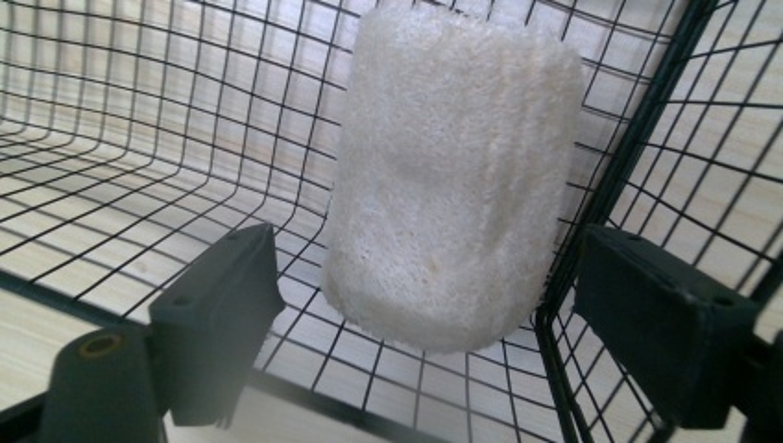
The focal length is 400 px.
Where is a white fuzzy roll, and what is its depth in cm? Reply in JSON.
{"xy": [466, 87], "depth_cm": 8.2}
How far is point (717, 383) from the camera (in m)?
0.061
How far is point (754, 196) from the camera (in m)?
0.132
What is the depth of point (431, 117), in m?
0.086
